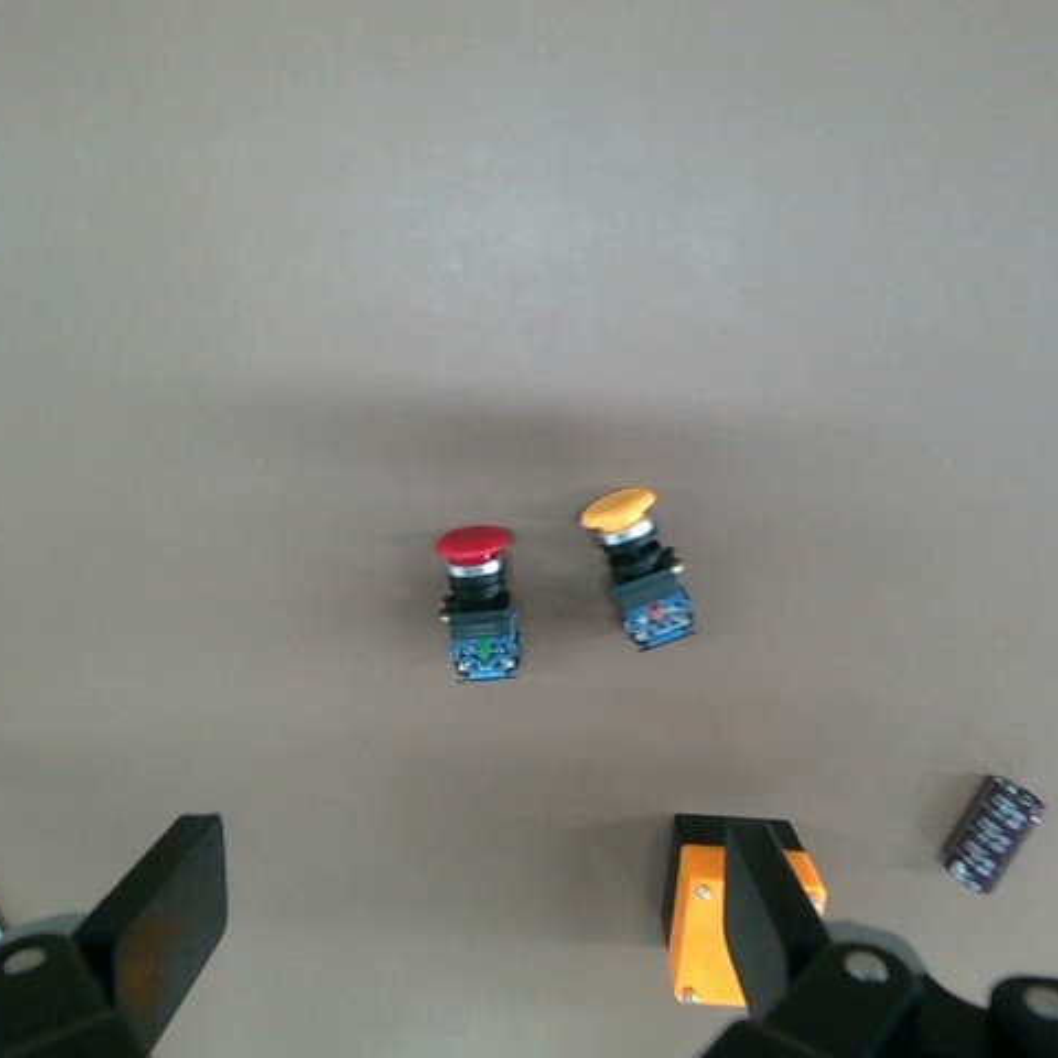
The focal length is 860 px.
Please estimate the real-world length of the small black cylinder @ (990, 829), taking its longest visible dimension. -> 6.6 cm
please estimate depth for the red button @ (479, 598) -> 44.5 cm
